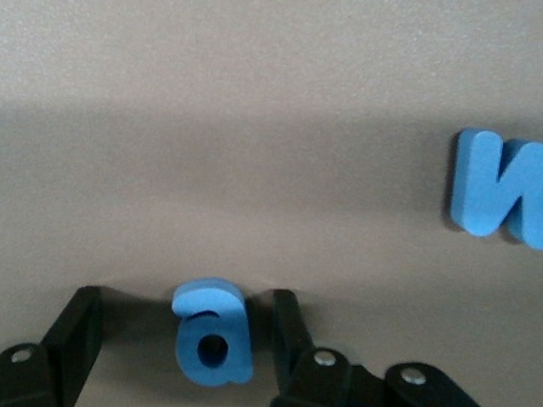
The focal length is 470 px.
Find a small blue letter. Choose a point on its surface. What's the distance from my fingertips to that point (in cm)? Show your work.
Where the fingertips would meet: at (187, 325), depth ~ 16.4 cm
Small blue letter: at (529, 185), depth ~ 13.8 cm
Forward = object depth - fingertip depth = 13.8 - 16.4 = -2.6 cm
Right of the fingertips ~ 10.3 cm
Down from the fingertips ~ -5.1 cm
Distance = sqrt(forward**2 + right**2 + down**2) = sqrt((-2.6)**2 + 10.3**2 + (-5.1)**2) = 11.8 cm
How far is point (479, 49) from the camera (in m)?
0.141
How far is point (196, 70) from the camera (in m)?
0.143
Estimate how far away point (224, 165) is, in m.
0.147
